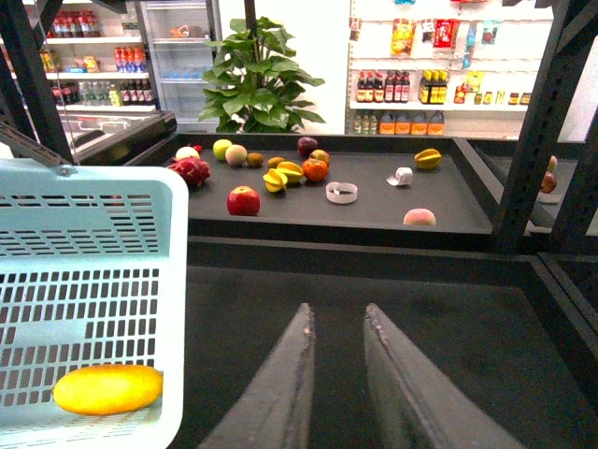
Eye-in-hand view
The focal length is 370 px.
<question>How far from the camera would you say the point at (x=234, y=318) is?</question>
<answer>Around 0.706 m.</answer>
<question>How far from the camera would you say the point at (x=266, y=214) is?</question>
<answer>Around 1.067 m.</answer>
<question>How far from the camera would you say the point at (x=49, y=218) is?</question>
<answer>Around 0.451 m.</answer>
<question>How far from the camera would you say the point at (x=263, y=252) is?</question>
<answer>Around 0.814 m.</answer>
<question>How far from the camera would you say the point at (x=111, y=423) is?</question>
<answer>Around 0.409 m.</answer>
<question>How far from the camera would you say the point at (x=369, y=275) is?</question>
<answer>Around 0.799 m.</answer>
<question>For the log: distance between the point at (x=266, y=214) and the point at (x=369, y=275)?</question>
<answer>Around 0.388 m.</answer>
